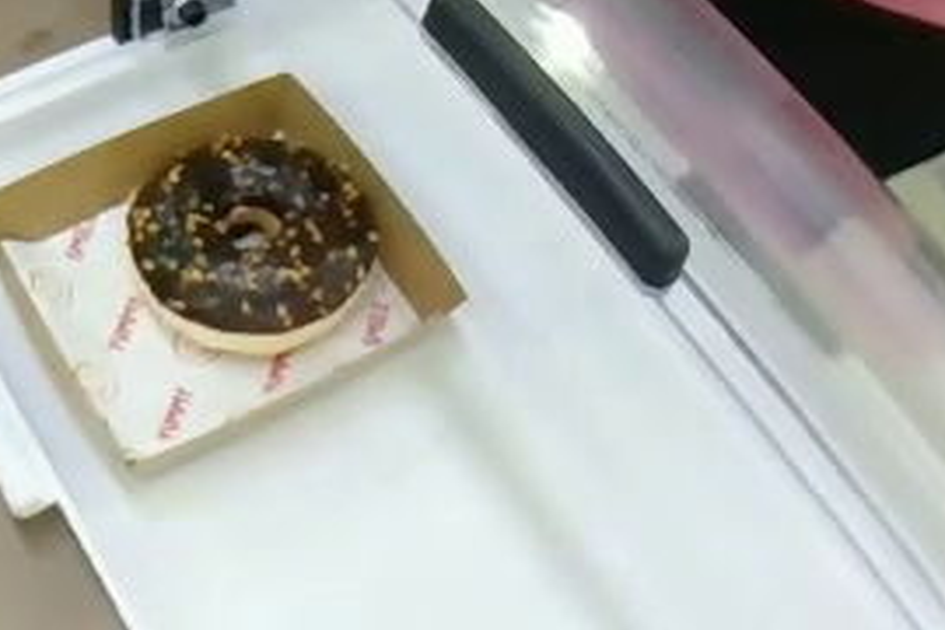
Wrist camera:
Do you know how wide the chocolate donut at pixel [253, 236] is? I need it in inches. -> 3.5 in
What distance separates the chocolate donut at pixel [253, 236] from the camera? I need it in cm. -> 47.5 cm
